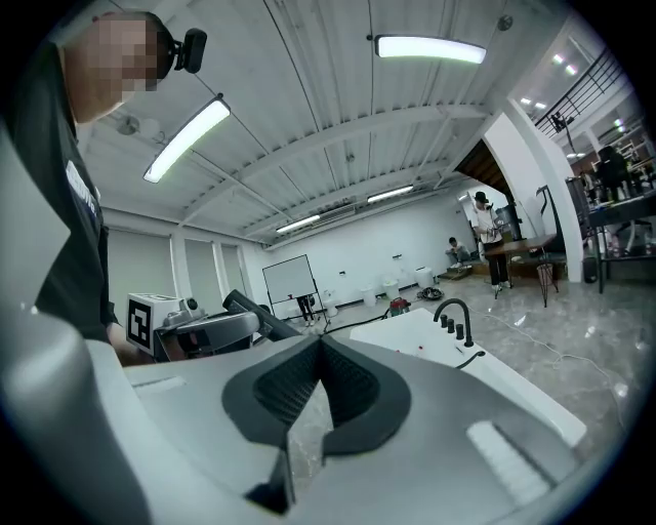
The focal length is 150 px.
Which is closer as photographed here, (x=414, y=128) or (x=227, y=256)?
(x=414, y=128)

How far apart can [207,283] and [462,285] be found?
5644 mm

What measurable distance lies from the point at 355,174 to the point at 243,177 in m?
2.186

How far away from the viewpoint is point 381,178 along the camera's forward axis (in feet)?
10.549

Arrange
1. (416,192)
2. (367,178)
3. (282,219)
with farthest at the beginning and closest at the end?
1. (416,192)
2. (282,219)
3. (367,178)

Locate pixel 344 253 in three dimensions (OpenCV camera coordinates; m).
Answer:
(0.649, -0.129, 4.743)

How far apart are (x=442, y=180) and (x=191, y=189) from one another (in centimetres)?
602.3

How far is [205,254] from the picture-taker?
2946 mm

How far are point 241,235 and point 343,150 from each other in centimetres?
320.8

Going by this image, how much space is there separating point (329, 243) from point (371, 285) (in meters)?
1.858

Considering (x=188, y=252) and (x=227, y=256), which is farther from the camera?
(x=227, y=256)

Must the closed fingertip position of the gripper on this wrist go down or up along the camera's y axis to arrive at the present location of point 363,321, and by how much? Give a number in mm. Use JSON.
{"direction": "down", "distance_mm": 1358}

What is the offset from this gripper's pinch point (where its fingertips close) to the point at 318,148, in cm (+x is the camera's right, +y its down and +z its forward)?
(-6.8, -151.4, 169.6)

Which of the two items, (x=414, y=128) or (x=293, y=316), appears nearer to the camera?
(x=414, y=128)

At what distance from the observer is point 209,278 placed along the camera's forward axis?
9.507 feet

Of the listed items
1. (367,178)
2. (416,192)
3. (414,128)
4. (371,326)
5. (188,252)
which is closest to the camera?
(371,326)

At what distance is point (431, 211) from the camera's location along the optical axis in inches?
169.38

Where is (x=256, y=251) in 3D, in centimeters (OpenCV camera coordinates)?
(-212.1, -19.5, 465.1)

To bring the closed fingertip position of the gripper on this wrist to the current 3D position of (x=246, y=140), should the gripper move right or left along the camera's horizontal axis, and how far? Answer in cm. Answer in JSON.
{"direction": "left", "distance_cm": 94.2}

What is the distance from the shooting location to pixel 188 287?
2260mm

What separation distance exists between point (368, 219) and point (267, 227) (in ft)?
9.836

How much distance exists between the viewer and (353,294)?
4716mm

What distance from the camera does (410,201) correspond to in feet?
13.892

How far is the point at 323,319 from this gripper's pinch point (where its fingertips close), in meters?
4.241

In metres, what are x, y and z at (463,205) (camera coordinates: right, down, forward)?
(4.704, -1.761, 3.995)

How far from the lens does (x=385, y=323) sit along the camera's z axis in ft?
4.524

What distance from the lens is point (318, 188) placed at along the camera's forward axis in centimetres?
317.0
